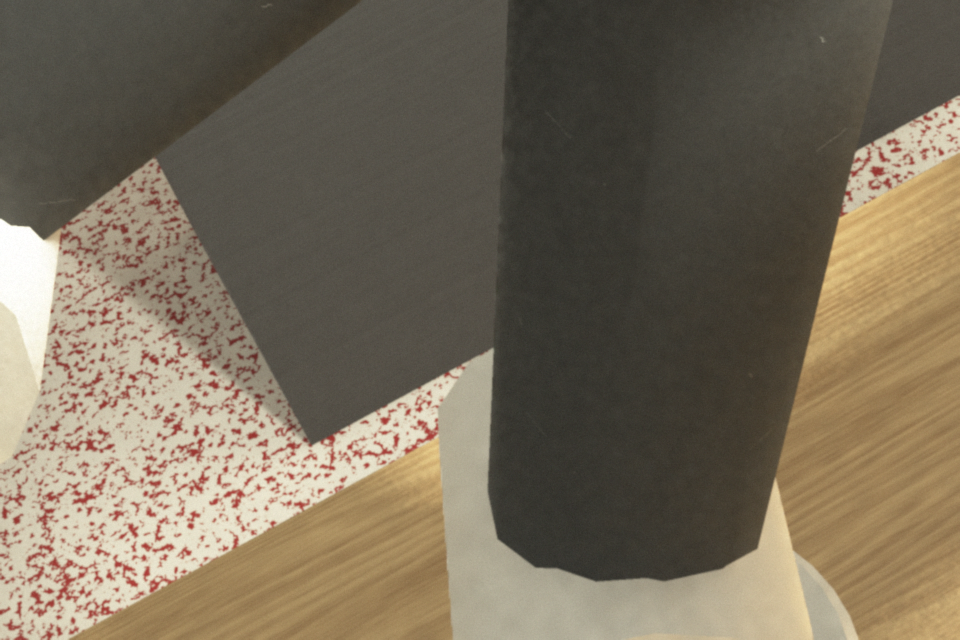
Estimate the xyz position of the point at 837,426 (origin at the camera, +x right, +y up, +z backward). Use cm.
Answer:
(14.4, -4.3, -68.7)

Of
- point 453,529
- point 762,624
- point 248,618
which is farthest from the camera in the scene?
point 248,618

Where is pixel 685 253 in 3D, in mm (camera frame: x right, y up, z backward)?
(46, 15, -378)

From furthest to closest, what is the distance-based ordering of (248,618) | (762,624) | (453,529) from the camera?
(248,618) → (453,529) → (762,624)

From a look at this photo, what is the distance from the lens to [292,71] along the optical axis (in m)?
1.29

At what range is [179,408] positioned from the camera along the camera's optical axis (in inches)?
64.38

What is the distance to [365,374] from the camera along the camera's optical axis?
5.025ft

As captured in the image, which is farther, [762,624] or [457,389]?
[457,389]

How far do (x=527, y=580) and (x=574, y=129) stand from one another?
16.8 cm

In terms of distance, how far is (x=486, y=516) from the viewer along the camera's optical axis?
1.675 feet

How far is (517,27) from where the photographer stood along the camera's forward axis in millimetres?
372

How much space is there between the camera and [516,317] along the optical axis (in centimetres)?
42.8

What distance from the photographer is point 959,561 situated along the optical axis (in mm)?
635

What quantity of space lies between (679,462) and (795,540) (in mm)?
240

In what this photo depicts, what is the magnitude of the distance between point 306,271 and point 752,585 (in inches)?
38.33

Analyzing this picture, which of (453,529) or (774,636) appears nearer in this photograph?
(774,636)

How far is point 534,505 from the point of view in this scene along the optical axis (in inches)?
18.43

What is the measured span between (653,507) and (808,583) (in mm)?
177

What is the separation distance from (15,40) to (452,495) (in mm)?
252

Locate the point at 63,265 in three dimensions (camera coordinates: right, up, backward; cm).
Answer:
(-44.3, 5.8, -181.2)

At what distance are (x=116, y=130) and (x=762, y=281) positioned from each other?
0.487 ft

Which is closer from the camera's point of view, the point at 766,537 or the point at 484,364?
the point at 766,537

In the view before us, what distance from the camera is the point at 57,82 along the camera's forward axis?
0.33 m
